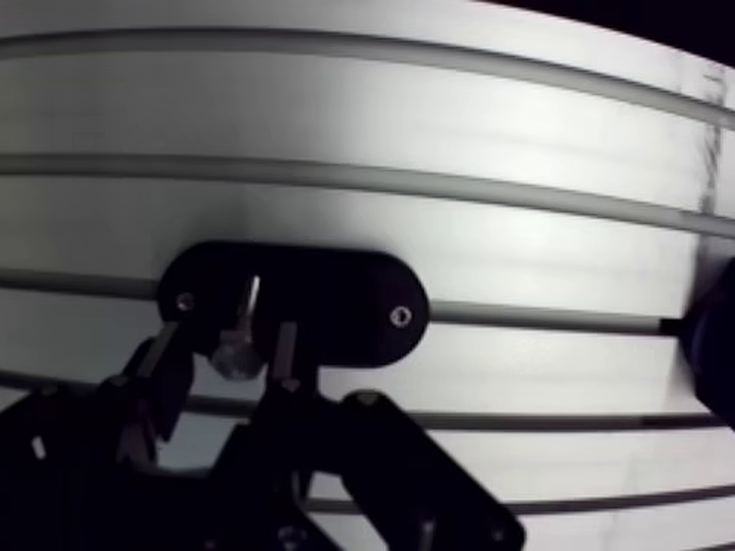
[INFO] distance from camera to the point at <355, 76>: 0.198 meters
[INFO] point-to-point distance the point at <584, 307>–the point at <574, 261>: 0.021 meters
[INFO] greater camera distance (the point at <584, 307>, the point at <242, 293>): the point at <584, 307>
